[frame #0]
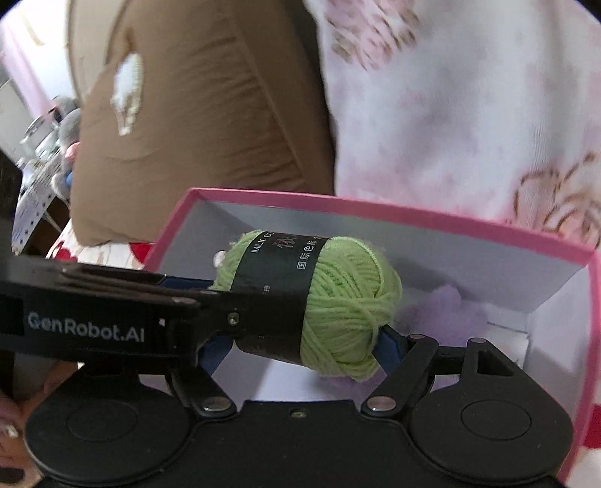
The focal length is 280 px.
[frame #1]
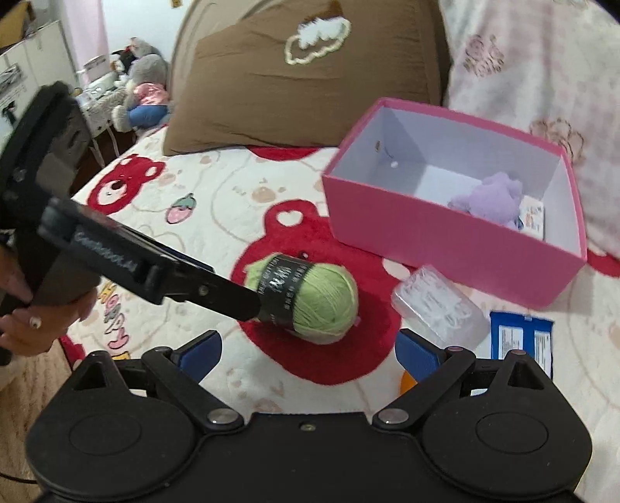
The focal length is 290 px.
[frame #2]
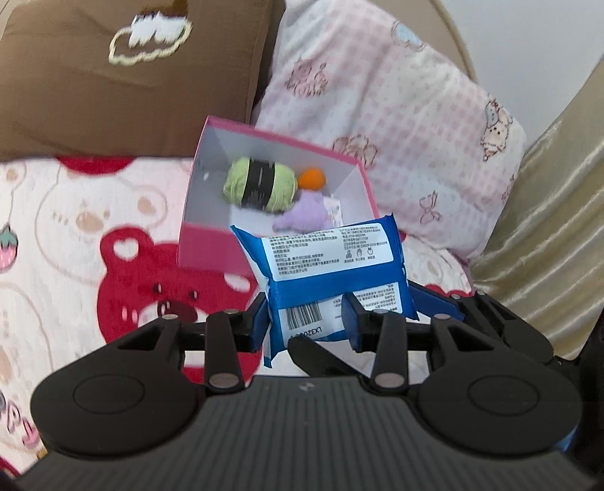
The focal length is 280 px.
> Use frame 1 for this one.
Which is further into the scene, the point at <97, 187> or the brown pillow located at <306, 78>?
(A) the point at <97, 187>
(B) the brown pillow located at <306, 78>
A
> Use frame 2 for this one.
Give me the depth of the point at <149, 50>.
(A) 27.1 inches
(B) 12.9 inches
B
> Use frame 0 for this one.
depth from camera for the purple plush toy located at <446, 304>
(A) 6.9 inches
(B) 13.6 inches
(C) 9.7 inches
A
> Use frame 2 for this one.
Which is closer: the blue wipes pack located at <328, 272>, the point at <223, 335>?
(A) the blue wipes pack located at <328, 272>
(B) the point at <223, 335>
B
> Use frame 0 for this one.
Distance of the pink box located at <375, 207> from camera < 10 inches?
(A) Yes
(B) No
A
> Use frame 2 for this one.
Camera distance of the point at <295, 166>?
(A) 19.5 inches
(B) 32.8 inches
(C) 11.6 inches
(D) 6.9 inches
A
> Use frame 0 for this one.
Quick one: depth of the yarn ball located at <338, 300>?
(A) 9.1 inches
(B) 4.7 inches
B
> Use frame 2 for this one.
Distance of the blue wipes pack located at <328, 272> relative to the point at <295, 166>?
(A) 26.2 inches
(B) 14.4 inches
B
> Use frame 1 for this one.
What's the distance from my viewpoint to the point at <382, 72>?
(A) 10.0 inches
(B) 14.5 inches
B
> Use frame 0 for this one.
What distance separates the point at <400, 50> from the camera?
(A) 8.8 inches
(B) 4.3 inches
B
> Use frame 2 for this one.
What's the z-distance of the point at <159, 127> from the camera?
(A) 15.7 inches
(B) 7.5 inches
A
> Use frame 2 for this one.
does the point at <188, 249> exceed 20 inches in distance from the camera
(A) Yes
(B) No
B
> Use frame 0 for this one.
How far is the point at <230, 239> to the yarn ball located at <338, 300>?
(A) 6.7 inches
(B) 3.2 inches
A
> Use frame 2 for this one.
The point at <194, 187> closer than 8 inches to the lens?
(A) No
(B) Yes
A
